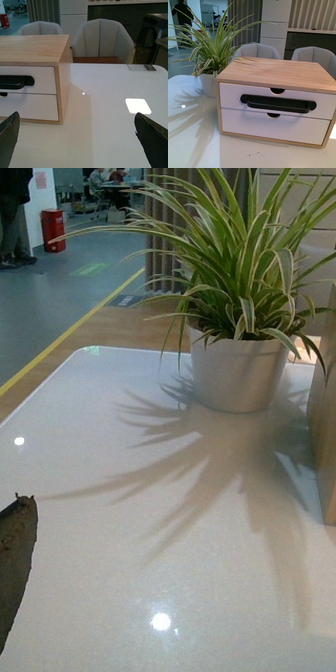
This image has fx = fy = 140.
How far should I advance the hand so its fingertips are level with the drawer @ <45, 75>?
22.7 centimeters.

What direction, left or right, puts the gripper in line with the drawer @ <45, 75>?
Left.

